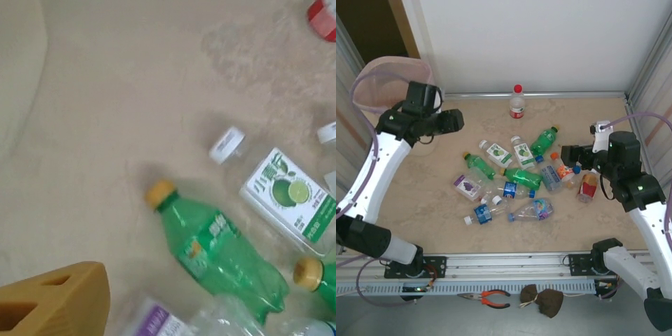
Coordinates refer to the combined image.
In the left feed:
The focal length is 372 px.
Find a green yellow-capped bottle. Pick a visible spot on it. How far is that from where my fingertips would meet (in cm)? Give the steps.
Where the fingertips would meet: pixel (225, 274), depth ~ 9.4 cm
Green yellow-capped bottle: pixel (216, 251), depth ~ 32.4 cm
Forward = object depth - fingertip depth = 32.4 - 9.4 = 23.0 cm
Right of the fingertips ~ -0.5 cm
Down from the fingertips ~ 6.4 cm
Straight-line distance = sqrt(forward**2 + right**2 + down**2) = sqrt(23.0**2 + (-0.5)**2 + 6.4**2) = 23.9 cm
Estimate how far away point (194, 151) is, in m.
0.401
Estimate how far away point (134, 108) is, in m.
0.395
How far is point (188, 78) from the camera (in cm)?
42.0
